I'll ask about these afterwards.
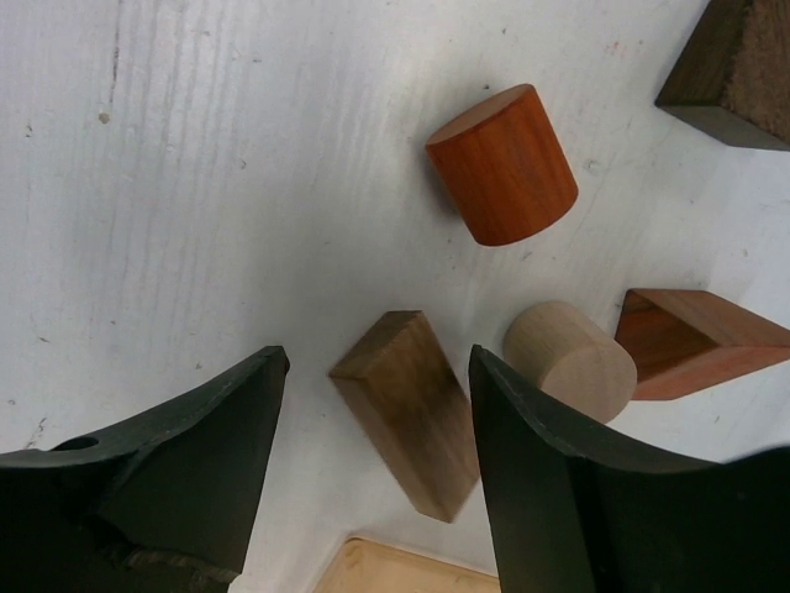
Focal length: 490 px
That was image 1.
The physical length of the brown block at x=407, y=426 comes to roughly 58mm.
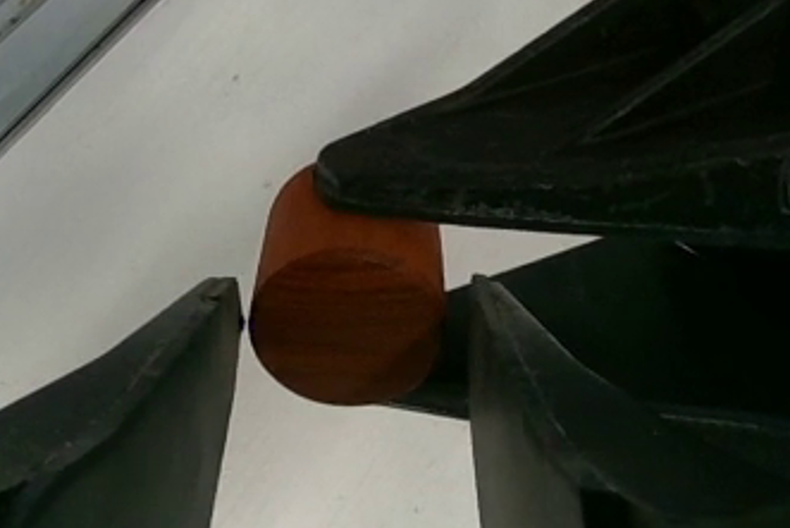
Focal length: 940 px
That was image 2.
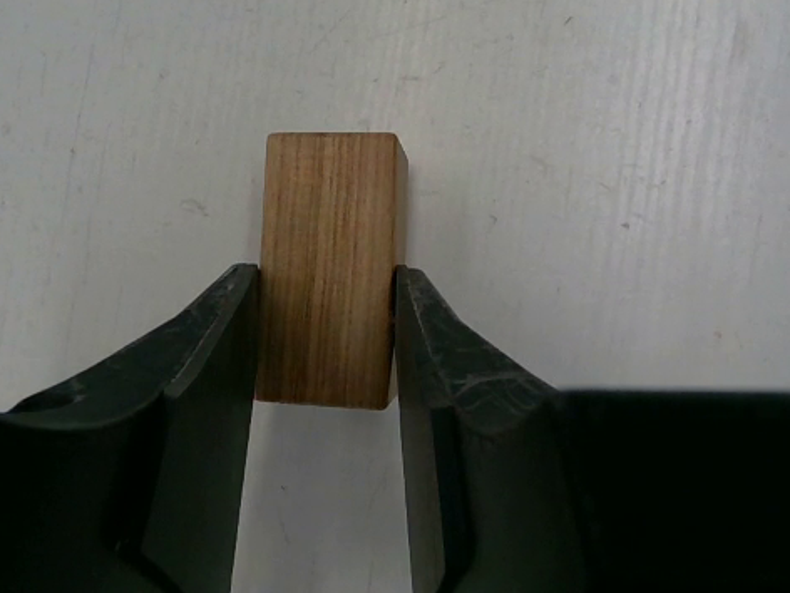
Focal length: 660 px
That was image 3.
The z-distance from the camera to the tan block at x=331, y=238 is 144mm.
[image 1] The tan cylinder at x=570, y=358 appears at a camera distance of 129mm.
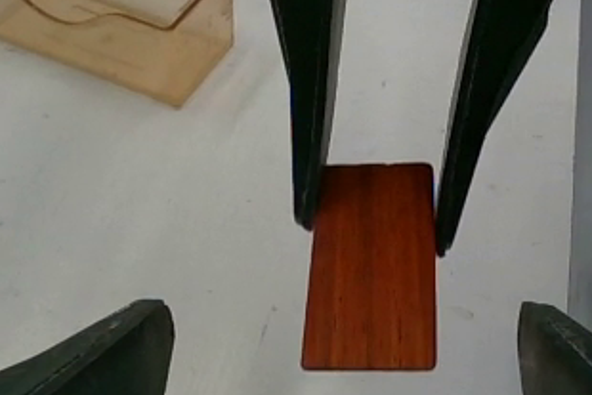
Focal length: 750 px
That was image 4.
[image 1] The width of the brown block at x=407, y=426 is 31mm.
